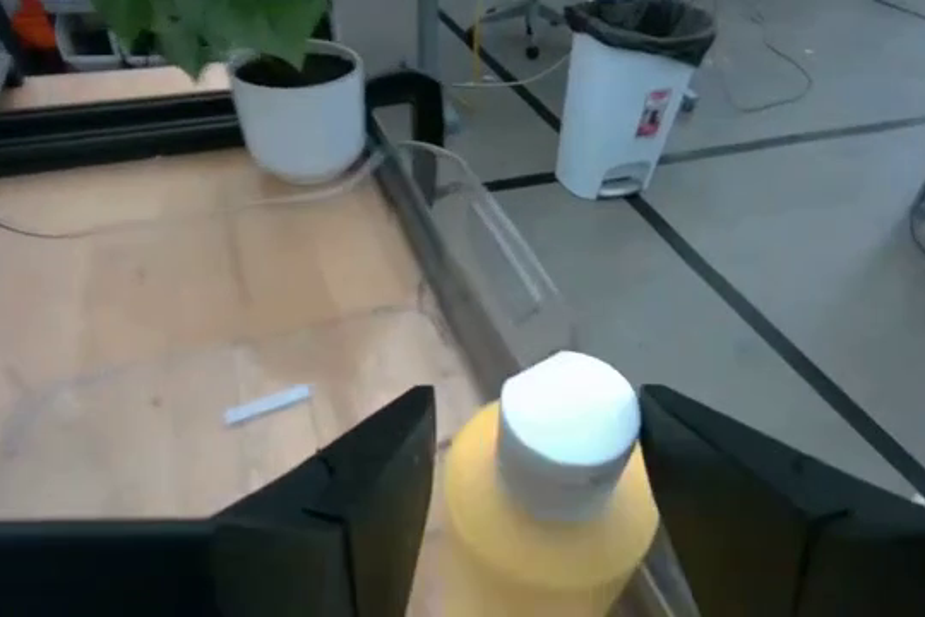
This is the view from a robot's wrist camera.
Question: After turning the picture upside down, would the white cap at [569, 405] end up nearer the top edge than the yellow bottle at [550, 504]?
Answer: no

Question: If the picture were mirrored top-to-bottom, would the white cap at [569, 405] then sit nearer the top edge than the yellow bottle at [550, 504]?
Answer: no

